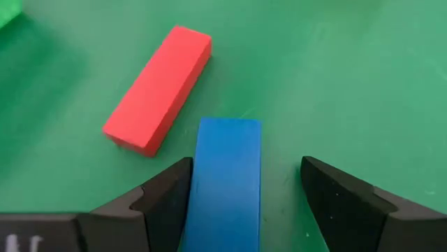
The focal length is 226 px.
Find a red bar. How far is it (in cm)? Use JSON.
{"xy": [160, 88], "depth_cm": 10.7}
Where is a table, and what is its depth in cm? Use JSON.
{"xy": [349, 83], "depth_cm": 12.4}
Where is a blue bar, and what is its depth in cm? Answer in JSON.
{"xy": [224, 186], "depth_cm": 8.8}
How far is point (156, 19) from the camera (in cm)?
14.3
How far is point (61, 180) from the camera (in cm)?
10.2
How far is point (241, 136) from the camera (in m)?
0.097
